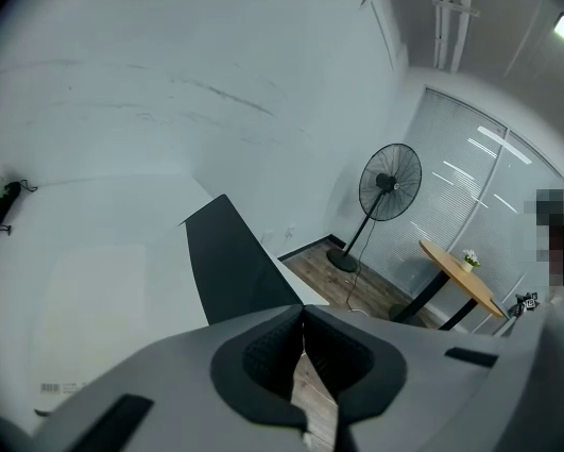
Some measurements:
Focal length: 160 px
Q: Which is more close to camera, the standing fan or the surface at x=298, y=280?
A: The surface at x=298, y=280 is nearer.
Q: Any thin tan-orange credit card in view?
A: no
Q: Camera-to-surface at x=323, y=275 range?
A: About 5.0ft.
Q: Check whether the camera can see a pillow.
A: no
